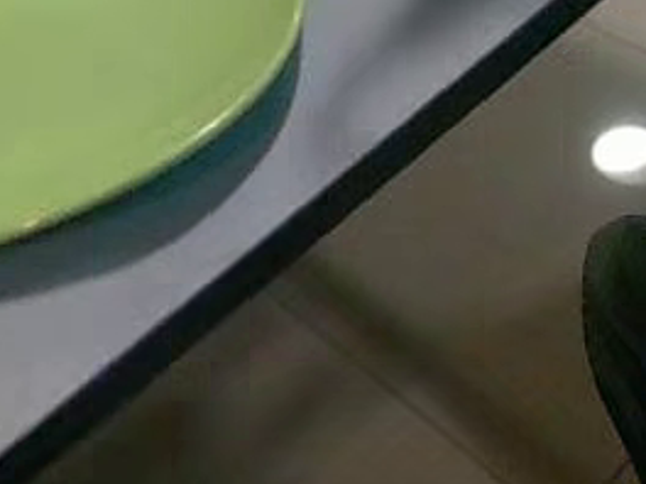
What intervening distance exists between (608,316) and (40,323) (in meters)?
0.145

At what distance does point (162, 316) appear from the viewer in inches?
8.37

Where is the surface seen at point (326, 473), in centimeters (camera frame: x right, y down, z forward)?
(0.1, 19.7, 88.4)

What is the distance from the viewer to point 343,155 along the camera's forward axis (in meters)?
0.237

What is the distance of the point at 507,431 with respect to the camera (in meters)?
0.894

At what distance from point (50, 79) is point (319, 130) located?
0.256 feet

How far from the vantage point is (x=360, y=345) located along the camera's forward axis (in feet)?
3.114

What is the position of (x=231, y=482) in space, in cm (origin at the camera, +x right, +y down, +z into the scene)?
(-8.1, 20.9, 88.4)

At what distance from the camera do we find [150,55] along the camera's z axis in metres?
0.262

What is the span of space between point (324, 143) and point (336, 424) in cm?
69.2

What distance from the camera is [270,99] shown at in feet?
0.819

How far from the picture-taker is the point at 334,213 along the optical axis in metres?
0.236

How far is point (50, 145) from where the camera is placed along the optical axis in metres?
0.243

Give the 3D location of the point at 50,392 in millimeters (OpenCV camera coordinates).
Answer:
(-56, 31, 203)

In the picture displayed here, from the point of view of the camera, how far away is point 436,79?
250mm
